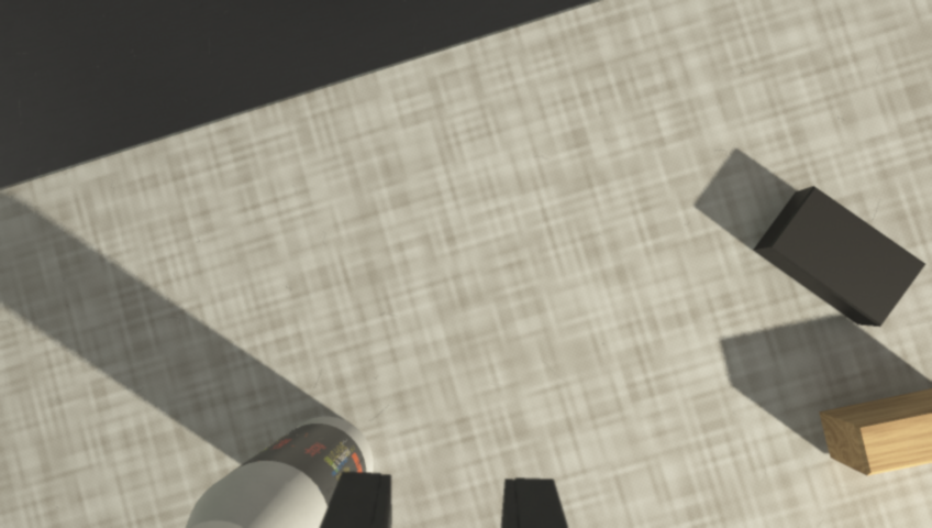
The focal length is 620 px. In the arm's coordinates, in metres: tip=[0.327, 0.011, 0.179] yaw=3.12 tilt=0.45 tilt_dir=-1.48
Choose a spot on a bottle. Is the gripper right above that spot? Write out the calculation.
Bottle: at (286, 480)
Going straight down, the gripper lands at: (471, 391)
Error right in the image ≈ -0.054 m
Error up in the image ≈ -0.016 m
Image right, in the arm's axes = (cos(yaw), sin(yaw)) = (cos(3.12), sin(3.12)) = (-1.000, 0.022)
Image up, in the arm's axes = (-sin(yaw), cos(yaw)) = (-0.022, -1.000)
Move = error right × image right + error up × image up = -0.054 × (-1.000, 0.022) + (-0.016) × (-0.022, -1.000) = (0.054, 0.015) m
Goal = tip + move = (0.327, 0.011) + (0.054, 0.015) = (0.381, 0.026) m
Distance to move = √(0.054² + 0.015²) = 0.056 m
Lined up (within 0.02 m)? 0.056 ≥ 0.02, so no
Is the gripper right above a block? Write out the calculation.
Block: at (881, 432)
Going straight down, the gripper lands at: (471, 391)
Error right in the image ≈ 0.159 m
Error up in the image ≈ -0.005 m
Image right, in the arm's axes = (cos(yaw), sin(yaw)) = (cos(3.12), sin(3.12)) = (-1.000, 0.022)
Image up, in the arm's axes = (-sin(yaw), cos(yaw)) = (-0.022, -1.000)
Move = error right × image right + error up × image up = 0.159 × (-1.000, 0.022) + (-0.005) × (-0.022, -1.000) = (-0.159, 0.008) m
Goal = tip + move = (0.327, 0.011) + (-0.159, 0.008) = (0.168, 0.019) m
Distance to move = √((-0.159)² + 0.008²) = 0.159 m
Lined up (within 0.02 m)? 0.159 ≥ 0.02, so no
